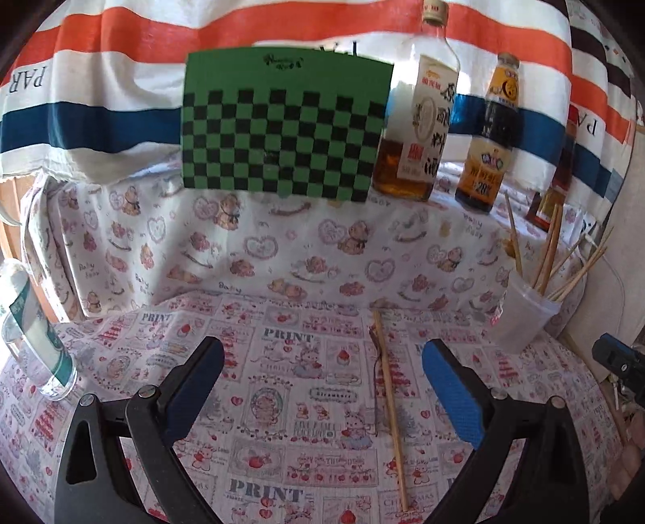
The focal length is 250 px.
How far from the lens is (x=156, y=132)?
212 millimetres

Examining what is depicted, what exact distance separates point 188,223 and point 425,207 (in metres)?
0.254

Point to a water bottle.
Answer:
(36,334)

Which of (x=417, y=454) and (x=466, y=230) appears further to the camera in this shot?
(x=466, y=230)

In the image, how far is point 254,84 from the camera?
0.489 feet

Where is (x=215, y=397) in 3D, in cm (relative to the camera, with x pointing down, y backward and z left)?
(11.3, -18.3, 9.3)

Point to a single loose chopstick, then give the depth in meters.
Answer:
(390, 407), 0.195 meters

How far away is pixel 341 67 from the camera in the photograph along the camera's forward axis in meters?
0.143

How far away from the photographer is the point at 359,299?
0.989 ft

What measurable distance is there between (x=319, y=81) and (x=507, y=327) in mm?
360

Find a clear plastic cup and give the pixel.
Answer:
(524,318)

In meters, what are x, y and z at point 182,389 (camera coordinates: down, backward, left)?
(0.041, -0.068, 0.047)

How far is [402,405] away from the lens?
202 mm

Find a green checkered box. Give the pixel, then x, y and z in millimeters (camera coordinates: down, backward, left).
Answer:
[282,125], at (-115, -172, 31)

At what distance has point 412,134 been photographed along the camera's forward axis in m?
0.207

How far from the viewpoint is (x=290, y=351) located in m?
0.243

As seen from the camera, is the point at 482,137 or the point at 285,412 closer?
the point at 285,412

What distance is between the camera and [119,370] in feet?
0.588

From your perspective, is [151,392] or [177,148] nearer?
[151,392]

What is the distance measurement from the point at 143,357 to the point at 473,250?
408mm

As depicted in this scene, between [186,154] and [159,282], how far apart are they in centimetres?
17.3
